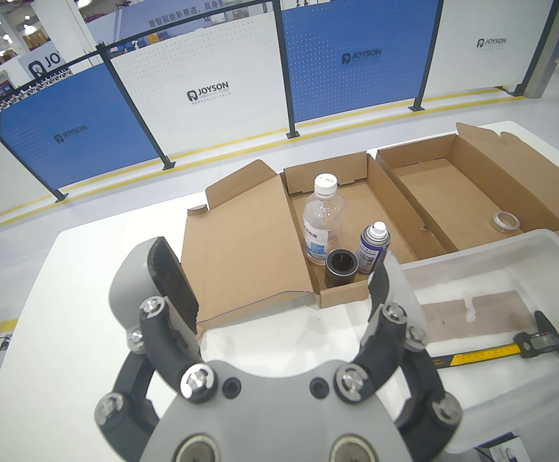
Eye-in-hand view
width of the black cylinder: 0.048 m
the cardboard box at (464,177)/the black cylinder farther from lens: the cardboard box
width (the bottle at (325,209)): 0.061 m
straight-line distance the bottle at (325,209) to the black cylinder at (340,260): 0.095 m
